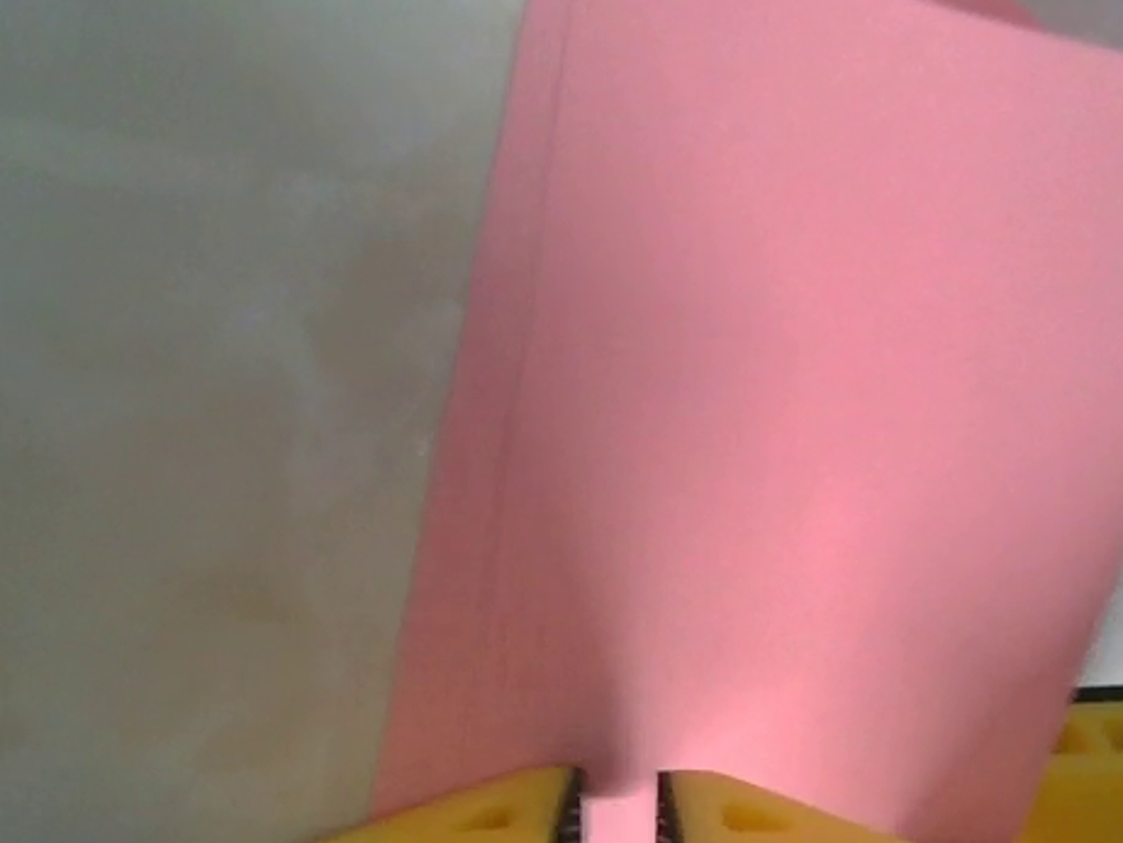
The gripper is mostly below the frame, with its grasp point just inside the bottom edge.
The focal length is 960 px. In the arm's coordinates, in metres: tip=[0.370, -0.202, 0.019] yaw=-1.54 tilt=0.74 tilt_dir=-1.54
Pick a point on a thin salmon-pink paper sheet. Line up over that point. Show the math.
Thin salmon-pink paper sheet: pixel (856, 261)
Going straight down, the gripper lands at: (605, 803)
Error right in the image: about 0.029 m
Error up in the image: about 0.050 m
Image right, in the arm's axes = (cos(yaw), sin(yaw)) = (cos(-1.54), sin(-1.54)) = (0.031, -1.000)
Image up, in the arm's axes = (-sin(yaw), cos(yaw)) = (1.000, 0.031)
Move = error right * image right + error up * image up = 0.029 * (0.031, -1.000) + 0.050 * (1.000, 0.031) = (0.051, -0.027) m
New position = tip + move = (0.370, -0.202) + (0.051, -0.027) = (0.421, -0.229) m
Distance to move = sqrt(0.051^2 + (-0.027)^2) = 0.058 m
Lined up already (within 0.02 m)? 0.058 >= 0.02, so no
